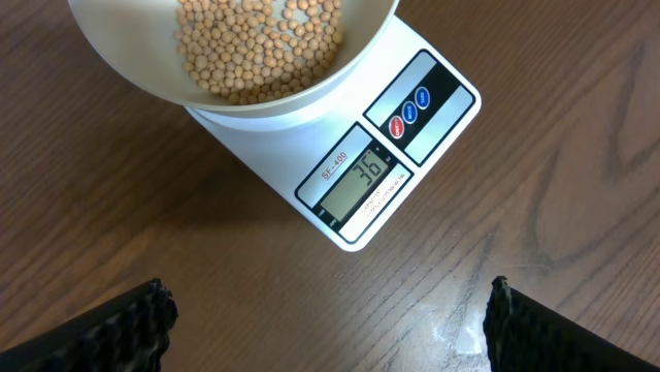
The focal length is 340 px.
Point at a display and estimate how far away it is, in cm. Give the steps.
Pixel: (367, 171)
Edges: (330, 212), (380, 158)
Size in pixels = sqrt((380 - 330)^2 + (212 - 158)^2) = 74 px
Real size ≈ 5.2 cm
Distance = focal length * real size / size in pixels = 340 * 5.2 / 74 = 23.9 cm
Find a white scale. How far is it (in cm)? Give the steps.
Pixel: (344, 164)
Edges: (269, 184), (409, 27)
Size in pixels = sqrt((409 - 269)^2 + (184 - 27)^2) = 210 px
Real size ≈ 15.3 cm
Distance = focal length * real size / size in pixels = 340 * 15.3 / 210 = 24.8 cm
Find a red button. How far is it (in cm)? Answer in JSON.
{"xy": [397, 127], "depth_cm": 24.2}
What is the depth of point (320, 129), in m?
0.237
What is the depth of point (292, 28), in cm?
21.8
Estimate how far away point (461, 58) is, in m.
0.265
